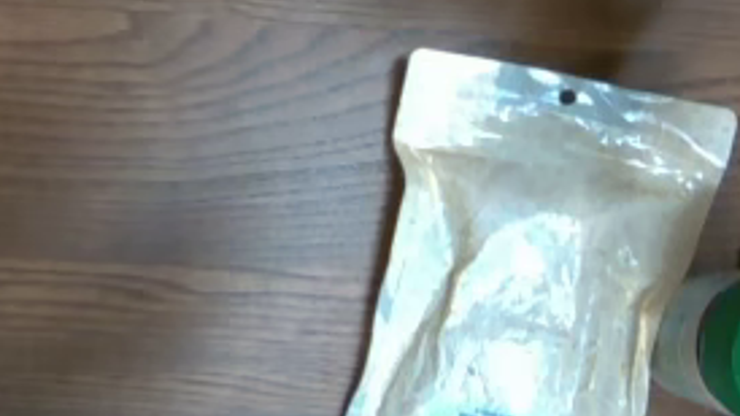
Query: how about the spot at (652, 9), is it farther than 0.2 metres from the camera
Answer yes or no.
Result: Yes.
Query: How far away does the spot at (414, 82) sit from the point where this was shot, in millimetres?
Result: 431 millimetres.
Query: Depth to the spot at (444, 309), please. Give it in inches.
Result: 16.9 inches.
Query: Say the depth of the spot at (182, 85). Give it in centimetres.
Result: 42.1 centimetres.
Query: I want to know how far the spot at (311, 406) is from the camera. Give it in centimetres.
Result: 43.5 centimetres.
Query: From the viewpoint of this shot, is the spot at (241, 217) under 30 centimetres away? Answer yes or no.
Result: No.
